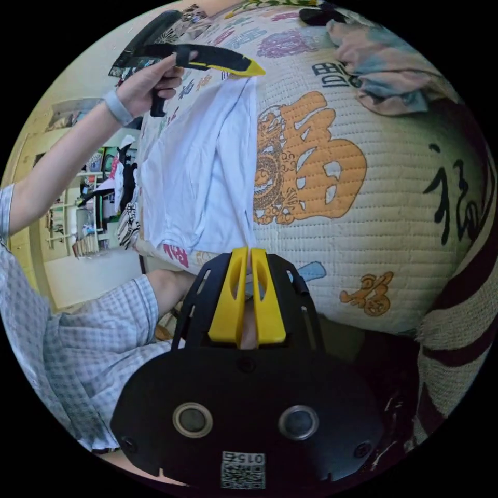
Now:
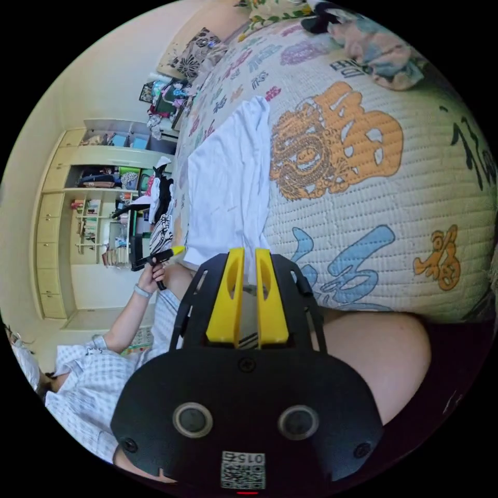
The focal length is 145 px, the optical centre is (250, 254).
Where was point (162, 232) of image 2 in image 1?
[128, 222]
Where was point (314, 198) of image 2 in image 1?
[262, 224]
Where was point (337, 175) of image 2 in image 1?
[285, 205]
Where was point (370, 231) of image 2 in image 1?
[305, 264]
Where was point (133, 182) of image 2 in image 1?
[97, 163]
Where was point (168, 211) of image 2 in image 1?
[133, 199]
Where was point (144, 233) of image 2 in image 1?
[111, 216]
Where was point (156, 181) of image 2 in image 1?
[119, 168]
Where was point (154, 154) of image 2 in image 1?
[119, 131]
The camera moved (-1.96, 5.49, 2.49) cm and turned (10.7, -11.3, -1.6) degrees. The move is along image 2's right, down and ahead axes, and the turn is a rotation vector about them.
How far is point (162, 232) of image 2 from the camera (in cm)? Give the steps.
Same point in image 1: (128, 222)
Lens distortion: too large to triangulate
Estimated depth ≈ 63.4 cm
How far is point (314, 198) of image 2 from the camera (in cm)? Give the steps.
Same point in image 1: (262, 224)
Lens distortion: too large to triangulate
Estimated depth ≈ 13.5 cm
